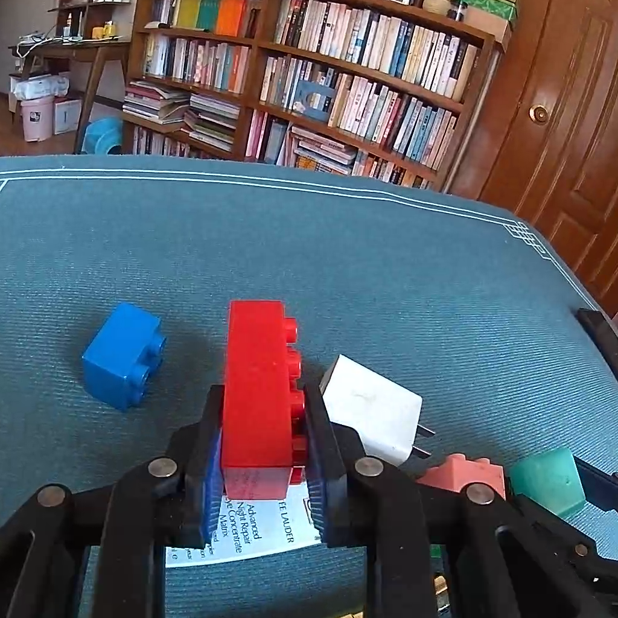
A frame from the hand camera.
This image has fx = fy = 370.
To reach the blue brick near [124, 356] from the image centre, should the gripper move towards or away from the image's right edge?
away from
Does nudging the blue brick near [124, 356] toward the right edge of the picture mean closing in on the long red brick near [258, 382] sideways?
yes
